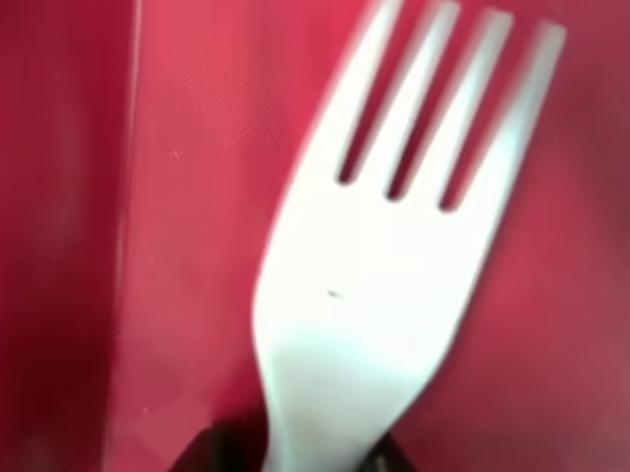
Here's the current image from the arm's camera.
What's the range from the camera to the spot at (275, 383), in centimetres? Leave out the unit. 8.6
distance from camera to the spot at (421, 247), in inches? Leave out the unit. 3.2
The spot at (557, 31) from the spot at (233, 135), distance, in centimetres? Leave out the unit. 4.0
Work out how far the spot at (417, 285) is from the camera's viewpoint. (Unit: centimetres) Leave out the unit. 8.2
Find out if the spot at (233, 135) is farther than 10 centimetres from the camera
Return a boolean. false
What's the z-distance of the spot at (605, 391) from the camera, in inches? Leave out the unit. 3.8
